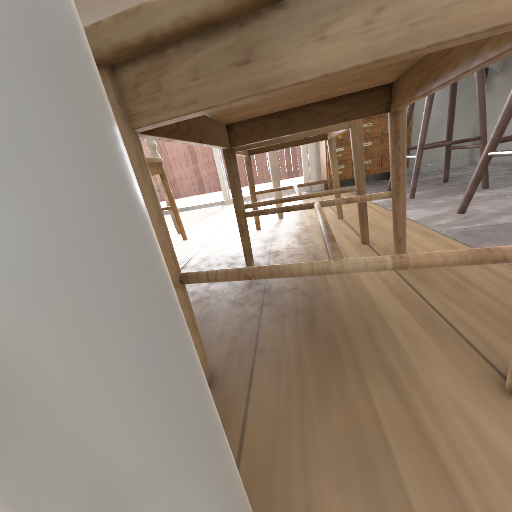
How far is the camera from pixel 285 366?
0.368m

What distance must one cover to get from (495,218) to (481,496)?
94.4 centimetres

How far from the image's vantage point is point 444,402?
0.909 ft

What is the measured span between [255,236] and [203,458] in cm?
104.3

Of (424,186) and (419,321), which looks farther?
(424,186)

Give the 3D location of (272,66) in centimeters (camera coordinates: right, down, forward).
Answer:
(1.4, -15.9, 17.8)

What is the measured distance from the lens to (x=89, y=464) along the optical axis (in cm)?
4.0

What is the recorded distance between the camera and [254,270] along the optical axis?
262mm

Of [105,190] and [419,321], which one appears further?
[419,321]

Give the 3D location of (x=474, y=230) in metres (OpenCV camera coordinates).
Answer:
(0.735, -0.086, 0.714)

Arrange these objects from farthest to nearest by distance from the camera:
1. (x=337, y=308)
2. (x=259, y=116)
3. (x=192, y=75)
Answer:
1. (x=259, y=116)
2. (x=337, y=308)
3. (x=192, y=75)

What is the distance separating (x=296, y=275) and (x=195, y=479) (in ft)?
0.680

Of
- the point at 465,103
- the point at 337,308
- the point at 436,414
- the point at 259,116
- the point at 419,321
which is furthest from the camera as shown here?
the point at 465,103

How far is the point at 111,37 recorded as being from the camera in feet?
0.574

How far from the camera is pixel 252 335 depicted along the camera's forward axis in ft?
1.476

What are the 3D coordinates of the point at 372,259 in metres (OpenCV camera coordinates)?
(0.128, 0.004, 0.233)

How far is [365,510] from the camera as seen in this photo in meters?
0.206

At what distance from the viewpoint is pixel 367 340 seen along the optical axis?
387 millimetres

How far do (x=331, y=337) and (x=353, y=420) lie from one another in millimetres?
144

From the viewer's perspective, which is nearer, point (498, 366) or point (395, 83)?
point (498, 366)

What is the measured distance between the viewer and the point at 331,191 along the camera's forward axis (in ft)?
2.337

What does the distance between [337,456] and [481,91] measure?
1635 mm

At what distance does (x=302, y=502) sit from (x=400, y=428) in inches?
5.60
